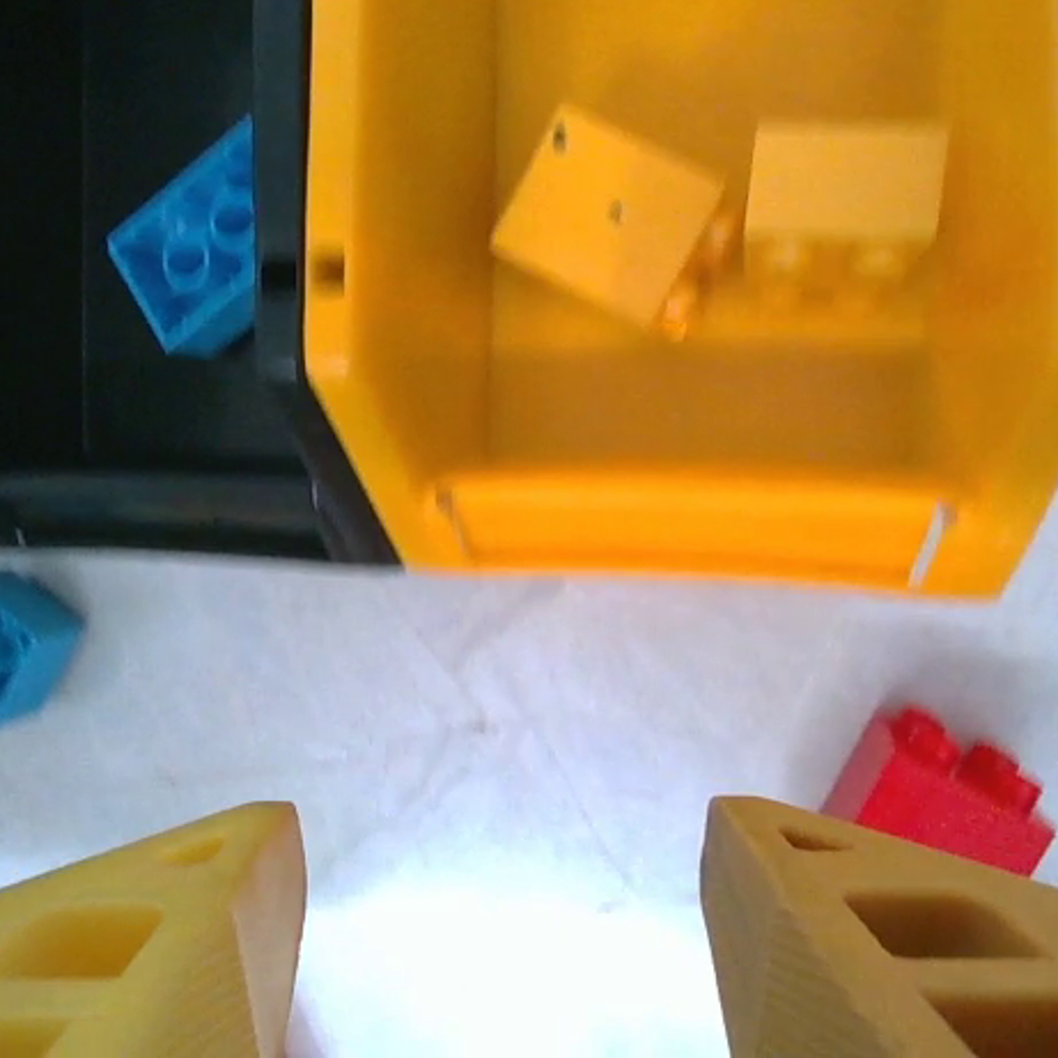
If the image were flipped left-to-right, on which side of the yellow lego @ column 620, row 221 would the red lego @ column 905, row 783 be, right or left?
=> Left.
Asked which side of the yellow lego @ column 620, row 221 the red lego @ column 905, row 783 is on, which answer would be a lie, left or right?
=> Left.
